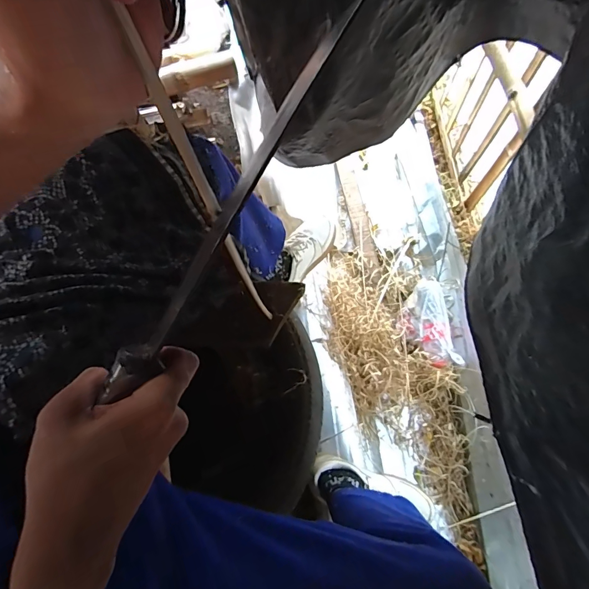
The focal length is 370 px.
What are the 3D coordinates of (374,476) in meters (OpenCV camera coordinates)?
(0.169, 0.383, 0.788)

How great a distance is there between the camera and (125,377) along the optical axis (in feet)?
0.78

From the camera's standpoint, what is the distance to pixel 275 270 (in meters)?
0.84

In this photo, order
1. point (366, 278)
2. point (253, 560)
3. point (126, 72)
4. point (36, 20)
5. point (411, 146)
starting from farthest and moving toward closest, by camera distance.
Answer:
point (411, 146) > point (366, 278) > point (253, 560) > point (126, 72) > point (36, 20)

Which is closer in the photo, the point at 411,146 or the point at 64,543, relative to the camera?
the point at 64,543

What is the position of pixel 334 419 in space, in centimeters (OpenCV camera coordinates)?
(9.3, 28.9, 87.0)

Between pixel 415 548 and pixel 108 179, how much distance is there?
0.51 meters

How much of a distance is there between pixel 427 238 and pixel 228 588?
37.84 inches

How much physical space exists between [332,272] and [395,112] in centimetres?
44.2

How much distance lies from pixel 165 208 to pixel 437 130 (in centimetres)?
118.7

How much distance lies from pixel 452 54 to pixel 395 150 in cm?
45.5

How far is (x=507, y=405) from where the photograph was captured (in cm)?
50.0

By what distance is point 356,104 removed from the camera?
705 millimetres

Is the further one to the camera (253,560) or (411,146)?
(411,146)

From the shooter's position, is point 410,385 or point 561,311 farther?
point 410,385

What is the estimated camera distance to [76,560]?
0.19 meters

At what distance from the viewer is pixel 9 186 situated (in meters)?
0.18

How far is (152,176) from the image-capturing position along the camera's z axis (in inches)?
16.98

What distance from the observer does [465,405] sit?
94.0 cm

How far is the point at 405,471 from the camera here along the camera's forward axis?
0.93m

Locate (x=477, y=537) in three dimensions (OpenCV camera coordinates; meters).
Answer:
(0.441, 0.584, 0.903)

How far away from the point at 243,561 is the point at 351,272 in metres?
0.84

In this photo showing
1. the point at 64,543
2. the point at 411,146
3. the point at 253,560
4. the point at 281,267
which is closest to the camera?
the point at 64,543
